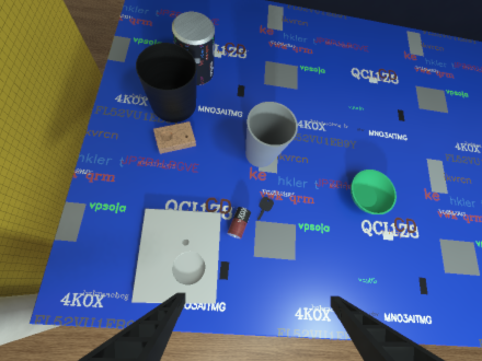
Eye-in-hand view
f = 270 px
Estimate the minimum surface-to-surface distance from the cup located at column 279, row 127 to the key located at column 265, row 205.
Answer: 6.0 centimeters
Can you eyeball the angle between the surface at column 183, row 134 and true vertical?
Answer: 89 degrees
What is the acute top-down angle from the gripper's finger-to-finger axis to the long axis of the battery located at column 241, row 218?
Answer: 70 degrees
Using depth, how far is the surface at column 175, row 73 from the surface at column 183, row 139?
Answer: 13.7 centimeters
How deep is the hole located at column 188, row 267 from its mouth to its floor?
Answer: 0.9 centimeters
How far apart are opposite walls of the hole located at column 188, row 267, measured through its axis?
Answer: 5.3 centimeters
